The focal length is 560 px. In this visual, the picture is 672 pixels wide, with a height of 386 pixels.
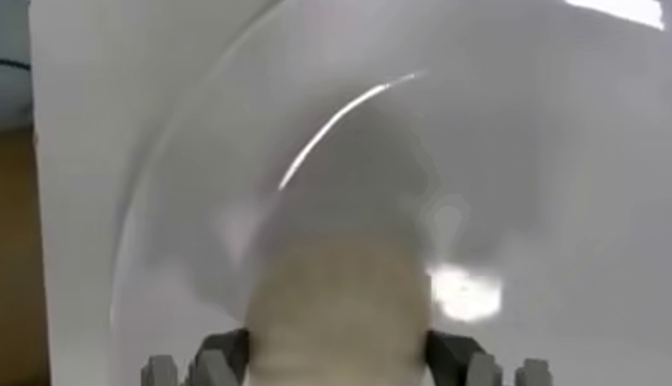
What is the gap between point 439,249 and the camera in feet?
0.81

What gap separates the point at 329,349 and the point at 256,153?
8.4 cm

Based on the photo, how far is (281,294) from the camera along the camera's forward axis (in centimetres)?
22.5

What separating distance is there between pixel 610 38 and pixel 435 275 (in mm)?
121

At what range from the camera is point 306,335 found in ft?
0.72

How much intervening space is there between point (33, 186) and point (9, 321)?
253mm

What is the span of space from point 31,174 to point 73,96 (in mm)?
850

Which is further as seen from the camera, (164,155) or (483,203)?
(483,203)

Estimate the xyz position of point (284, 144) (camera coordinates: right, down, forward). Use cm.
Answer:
(-2.2, -2.0, 23.5)

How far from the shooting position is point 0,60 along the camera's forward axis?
734 millimetres

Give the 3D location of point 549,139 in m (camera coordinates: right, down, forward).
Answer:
(0.091, -0.023, 0.246)

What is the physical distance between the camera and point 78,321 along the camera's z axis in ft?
0.81

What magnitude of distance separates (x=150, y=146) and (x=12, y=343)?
0.95 metres

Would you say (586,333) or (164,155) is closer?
(164,155)

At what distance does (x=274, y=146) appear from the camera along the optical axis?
9.19 inches

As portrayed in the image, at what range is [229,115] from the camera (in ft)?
0.74

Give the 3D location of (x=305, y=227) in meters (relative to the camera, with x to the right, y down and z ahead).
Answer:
(-0.014, 0.015, 0.242)

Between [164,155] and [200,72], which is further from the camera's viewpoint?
[200,72]

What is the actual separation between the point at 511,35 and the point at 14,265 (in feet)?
3.33

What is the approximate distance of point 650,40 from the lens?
236 millimetres

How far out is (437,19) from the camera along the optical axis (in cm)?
23.1
